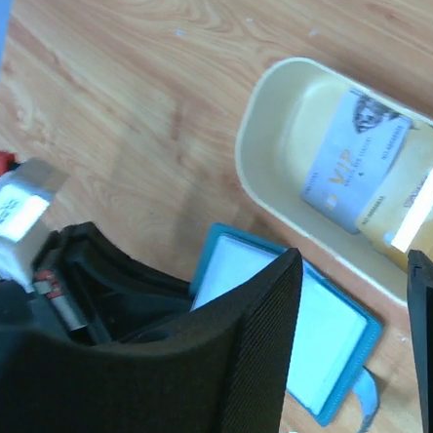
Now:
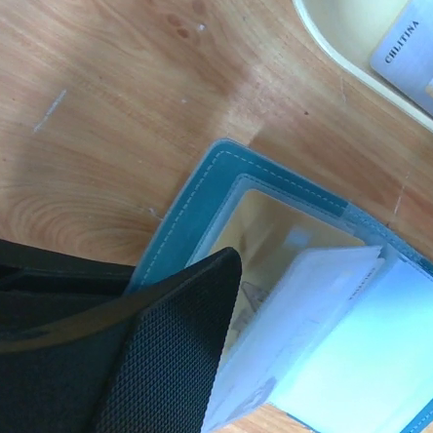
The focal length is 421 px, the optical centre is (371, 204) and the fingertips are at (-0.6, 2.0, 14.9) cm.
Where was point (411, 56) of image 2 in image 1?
[316, 189]
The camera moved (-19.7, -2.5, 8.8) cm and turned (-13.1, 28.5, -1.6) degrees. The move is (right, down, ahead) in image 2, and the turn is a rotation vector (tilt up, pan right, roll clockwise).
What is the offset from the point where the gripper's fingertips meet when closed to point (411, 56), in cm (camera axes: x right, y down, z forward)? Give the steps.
Same point in image 1: (316, 189)
Lens distortion: small
Without the rotation = (316, 189) rotated by (13.1, -28.5, 1.6) degrees = (59, 67)
Disparity in x = 59 - 411 = -352 px
Pixels from centre = 59 - 371 = -312 px
Depth = (focal length * move right - pixels from centre * move ahead) / disparity = (421 * (-19.7) - (-312) * 8.8) / (-352) = (-8293.7 - (-2745.6)) / (-352) = -5548.1 / (-352) = 15.8 cm
Right of the camera = (x - centre x) * depth / focal length = (411 - 371) * 15.8 / 421 = 1.5 cm
Down from the camera = (y - centre y) * depth / focal length = (56 - 204) * 15.8 / 421 = -5.6 cm
From the fingertips = (right, down, depth) - fingertips = (1.5, -5.6, 15.8) - (-0.6, 2.0, 14.9) = (2.1, -7.6, 0.9) cm
If I closed now, would that point be between the fingertips? no
